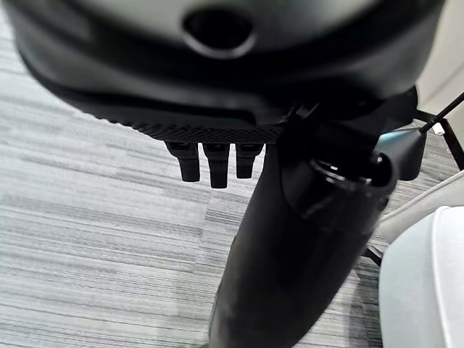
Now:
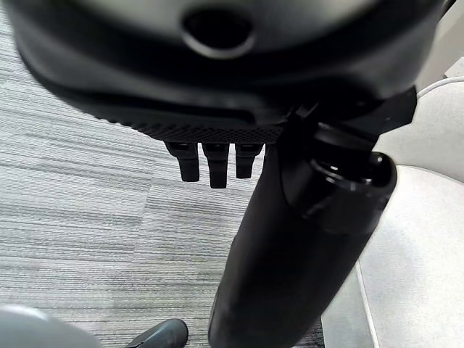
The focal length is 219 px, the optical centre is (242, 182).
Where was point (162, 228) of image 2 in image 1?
[219, 243]
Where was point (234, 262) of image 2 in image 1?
on the gripper
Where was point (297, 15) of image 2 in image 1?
on the gripper
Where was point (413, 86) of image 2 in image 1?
on the gripper
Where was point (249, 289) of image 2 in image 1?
on the gripper
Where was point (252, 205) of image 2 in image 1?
on the gripper
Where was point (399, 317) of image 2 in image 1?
out of view
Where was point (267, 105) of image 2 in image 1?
on the gripper
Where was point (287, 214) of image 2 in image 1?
on the gripper
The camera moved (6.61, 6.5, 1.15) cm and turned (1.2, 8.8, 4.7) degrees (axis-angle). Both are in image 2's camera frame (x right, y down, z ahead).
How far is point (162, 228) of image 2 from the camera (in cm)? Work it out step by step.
Match in image 1: (219, 243)
Lens distortion: small
Corrected for the turn = (219, 243) rotated by (-1.2, -8.8, -4.7) degrees = (189, 253)
Parallax in x = 189 - 162 = 27 px
Pixels from centre = 189 - 242 = -53 px
Depth = (focal length * move right - pixels from centre * move ahead) / parallax = (219 * 6.61 - (-53) * 1.15) / 27 = (1447.59 - (-60.95)) / 27 = 1508.54 / 27 = 55.9 cm
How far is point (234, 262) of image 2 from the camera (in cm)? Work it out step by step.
Match in image 1: it moves with the camera, so can't triangulate
Estimated depth: about 9.0 cm
